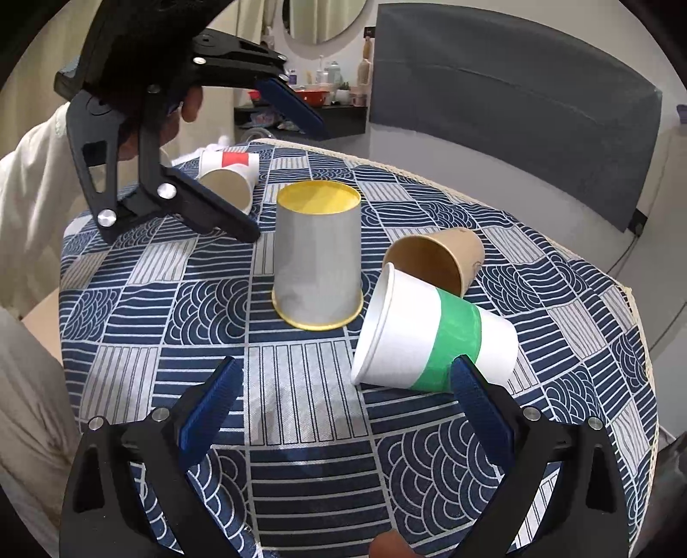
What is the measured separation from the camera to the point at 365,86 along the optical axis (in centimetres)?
91.2

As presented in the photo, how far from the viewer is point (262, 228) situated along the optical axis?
0.29m

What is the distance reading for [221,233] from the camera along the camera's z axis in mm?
278

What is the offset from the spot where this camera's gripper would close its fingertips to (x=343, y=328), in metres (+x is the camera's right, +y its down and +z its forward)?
(0.000, -0.005, 0.066)

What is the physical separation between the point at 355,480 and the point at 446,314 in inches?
4.07

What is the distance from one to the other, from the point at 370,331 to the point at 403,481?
0.347 feet

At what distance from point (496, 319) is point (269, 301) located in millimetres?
168

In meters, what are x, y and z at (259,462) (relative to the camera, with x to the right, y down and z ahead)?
(-0.047, 0.100, 0.119)

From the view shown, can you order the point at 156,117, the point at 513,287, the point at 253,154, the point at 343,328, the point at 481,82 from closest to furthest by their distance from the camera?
1. the point at 156,117
2. the point at 343,328
3. the point at 513,287
4. the point at 253,154
5. the point at 481,82

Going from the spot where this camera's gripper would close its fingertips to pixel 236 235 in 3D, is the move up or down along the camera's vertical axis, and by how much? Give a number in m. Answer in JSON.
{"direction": "up", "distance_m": 0.060}

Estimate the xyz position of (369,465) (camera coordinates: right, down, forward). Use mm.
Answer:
(15, 102, 124)

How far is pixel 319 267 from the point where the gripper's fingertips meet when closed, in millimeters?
60

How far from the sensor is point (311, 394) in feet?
0.51

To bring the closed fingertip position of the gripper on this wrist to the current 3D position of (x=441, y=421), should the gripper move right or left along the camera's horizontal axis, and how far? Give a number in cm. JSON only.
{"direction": "right", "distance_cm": 6.2}

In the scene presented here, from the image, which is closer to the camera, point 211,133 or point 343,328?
point 343,328

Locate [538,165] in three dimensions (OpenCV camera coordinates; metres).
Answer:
(0.677, -0.414, 0.652)

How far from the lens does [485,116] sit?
0.69 m

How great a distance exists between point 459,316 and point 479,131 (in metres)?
0.94

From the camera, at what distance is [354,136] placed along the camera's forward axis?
3.653 ft

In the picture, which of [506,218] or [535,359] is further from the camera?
[506,218]

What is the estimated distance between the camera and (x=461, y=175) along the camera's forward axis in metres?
0.88

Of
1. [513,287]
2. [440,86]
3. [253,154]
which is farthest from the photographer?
[440,86]

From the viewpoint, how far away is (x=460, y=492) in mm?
108

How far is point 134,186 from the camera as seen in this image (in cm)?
41.7

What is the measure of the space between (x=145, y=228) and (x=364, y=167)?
0.38 m

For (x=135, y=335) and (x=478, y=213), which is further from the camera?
(x=478, y=213)

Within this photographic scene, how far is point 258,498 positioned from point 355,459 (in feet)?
0.20
